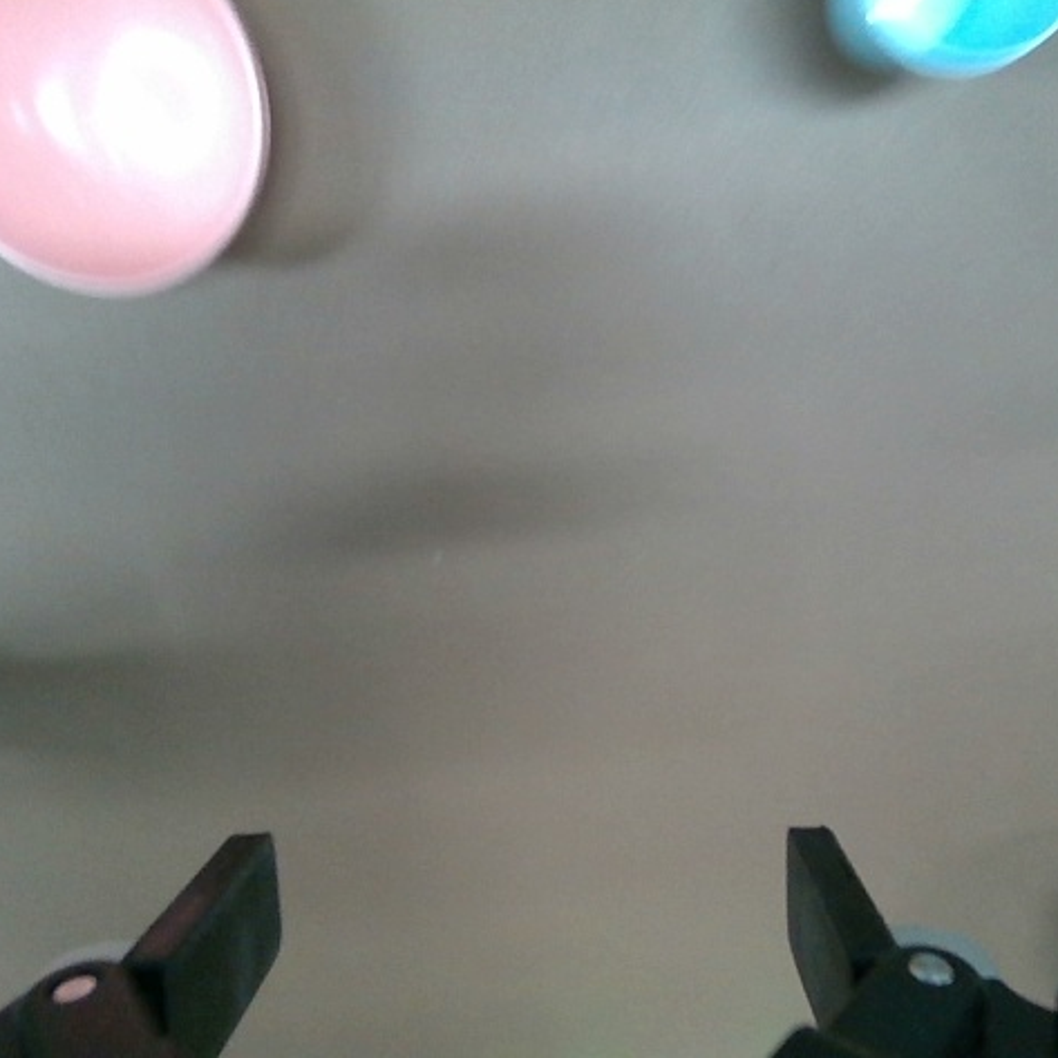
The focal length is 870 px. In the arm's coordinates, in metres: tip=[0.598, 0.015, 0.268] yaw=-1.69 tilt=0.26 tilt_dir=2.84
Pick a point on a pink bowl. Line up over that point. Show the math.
Pink bowl: pixel (83, 119)
Going straight down, the gripper lands at: (590, 447)
Gap right in the picture ≈ -0.210 m
Gap up in the picture ≈ 0.145 m
Picture right, in the arm's axes = (cos(yaw), sin(yaw)) = (cos(-1.69), sin(-1.69)) = (-0.119, -0.993)
Picture up, in the arm's axes = (-sin(yaw), cos(yaw)) = (0.993, -0.119)
Move = gap right · picture right + gap up · picture up = -0.210 · (-0.119, -0.993) + 0.145 · (0.993, -0.119) = (0.169, 0.191) m
Target = tip + move = (0.598, 0.015) + (0.169, 0.191) = (0.767, 0.206) m
Distance to move = √(0.169² + 0.191²) = 0.255 m
Lined up before the move (within 0.02 m)? 0.255 ≥ 0.02, so no
